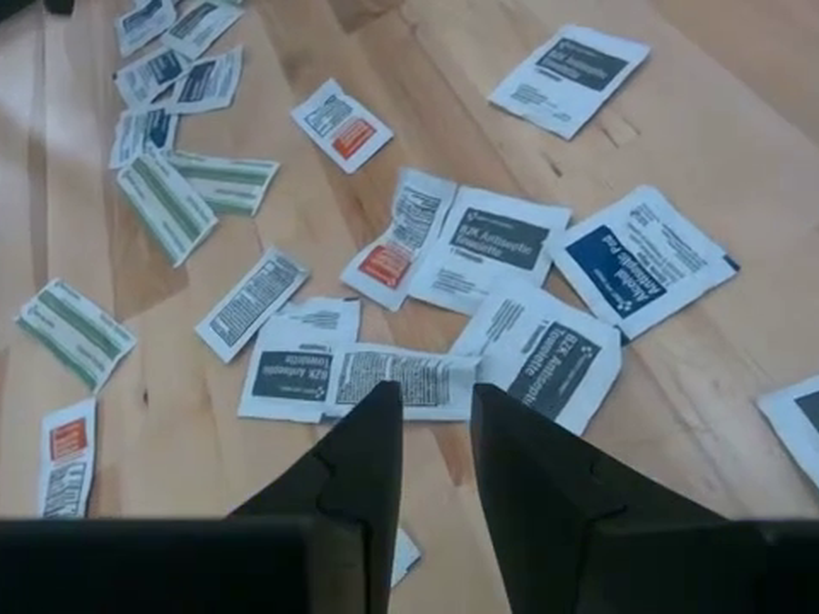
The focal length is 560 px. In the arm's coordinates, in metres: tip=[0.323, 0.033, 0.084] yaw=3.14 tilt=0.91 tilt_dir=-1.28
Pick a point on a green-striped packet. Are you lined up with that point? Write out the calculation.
Green-striped packet: at (67, 323)
Going straight down, the gripper lands at: (516, 493)
Gap right in the picture: about -0.231 m
Gap up in the picture: about 0.103 m
Picture right, in the arm's axes = (cos(yaw), sin(yaw)) = (cos(3.14), sin(3.14)) = (-1.000, 0.002)
Picture up, in the arm's axes = (-sin(yaw), cos(yaw)) = (-0.002, -1.000)
Move = gap right * picture right + gap up * picture up = -0.231 * (-1.000, 0.002) + 0.103 * (-0.002, -1.000) = (0.231, -0.103) m
New position = tip + move = (0.323, 0.033) + (0.231, -0.103) = (0.554, -0.070) m
Length of the move = sqrt(0.231^2 + (-0.103)^2) = 0.253 m
Lined up (within 0.02 m)? 0.253 >= 0.02, so no
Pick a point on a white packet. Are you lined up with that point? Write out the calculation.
White packet: at (563, 82)
Going straight down, the gripper lands at: (516, 493)
Gap right in the picture: about 0.043 m
Gap up in the picture: about 0.179 m
Picture right, in the arm's axes = (cos(yaw), sin(yaw)) = (cos(3.14), sin(3.14)) = (-1.000, 0.002)
Picture up, in the arm's axes = (-sin(yaw), cos(yaw)) = (-0.002, -1.000)
Move = gap right * picture right + gap up * picture up = 0.043 * (-1.000, 0.002) + 0.179 * (-0.002, -1.000) = (-0.043, -0.179) m
New position = tip + move = (0.323, 0.033) + (-0.043, -0.179) = (0.280, -0.146) m
Length of the move = sqrt((-0.043)^2 + (-0.179)^2) = 0.184 m
Lined up (within 0.02 m)? 0.184 >= 0.02, so no
